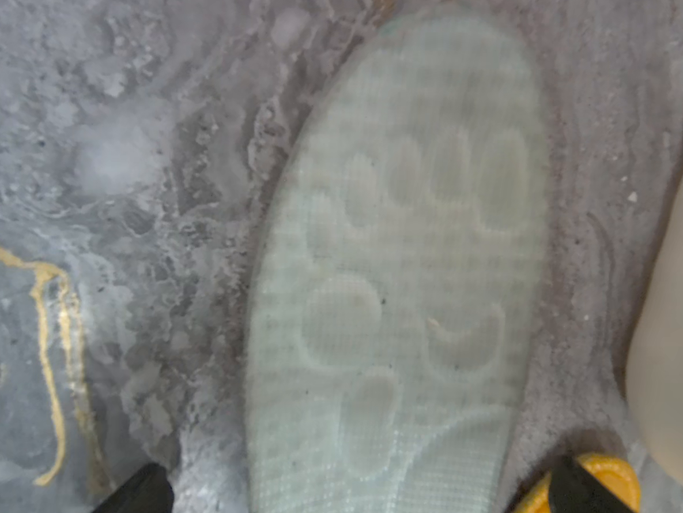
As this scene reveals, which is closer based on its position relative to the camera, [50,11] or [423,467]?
[50,11]

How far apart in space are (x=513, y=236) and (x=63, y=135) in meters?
0.12

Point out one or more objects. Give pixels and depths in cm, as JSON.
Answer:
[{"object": "pale insole", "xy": [391, 292], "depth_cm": 11.0}]

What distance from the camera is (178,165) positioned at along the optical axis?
9.3cm

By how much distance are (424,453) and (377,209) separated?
0.07 m

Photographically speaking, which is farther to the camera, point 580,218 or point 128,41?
point 580,218

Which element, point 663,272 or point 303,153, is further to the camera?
point 663,272

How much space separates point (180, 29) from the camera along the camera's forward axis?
8.9cm

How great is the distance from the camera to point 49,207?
0.09m

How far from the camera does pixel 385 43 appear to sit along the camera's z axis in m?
0.10

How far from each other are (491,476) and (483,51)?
125mm

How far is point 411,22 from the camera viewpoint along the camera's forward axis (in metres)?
0.10

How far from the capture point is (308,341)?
106 mm

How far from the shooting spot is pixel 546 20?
0.11 m

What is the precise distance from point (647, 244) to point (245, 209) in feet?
0.44

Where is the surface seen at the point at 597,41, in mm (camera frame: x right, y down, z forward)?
(77, -60, 112)

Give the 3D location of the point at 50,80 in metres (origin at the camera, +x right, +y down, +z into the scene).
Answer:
(-0.061, -0.035, 0.084)

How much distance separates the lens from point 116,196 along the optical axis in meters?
0.09
